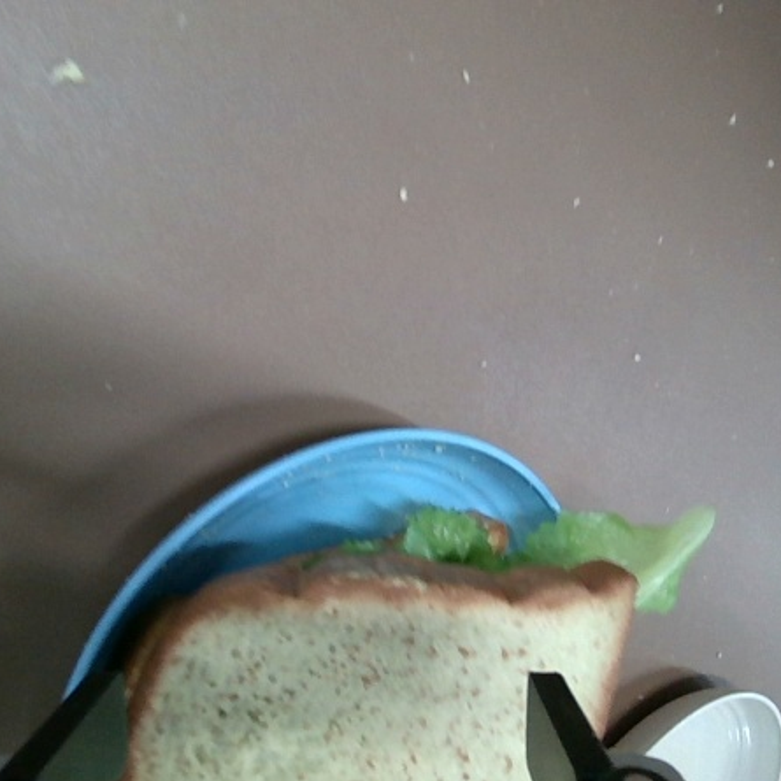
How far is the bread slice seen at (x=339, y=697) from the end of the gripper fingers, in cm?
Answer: 3.0 cm.
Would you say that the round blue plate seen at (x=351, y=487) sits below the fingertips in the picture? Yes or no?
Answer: No.
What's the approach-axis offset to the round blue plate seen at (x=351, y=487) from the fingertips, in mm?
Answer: About 63 mm along the axis.
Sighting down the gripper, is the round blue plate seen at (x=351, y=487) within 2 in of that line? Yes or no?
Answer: yes
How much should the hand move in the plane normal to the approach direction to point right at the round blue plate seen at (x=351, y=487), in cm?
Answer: You'd move 0.4 cm right and 3.8 cm up.
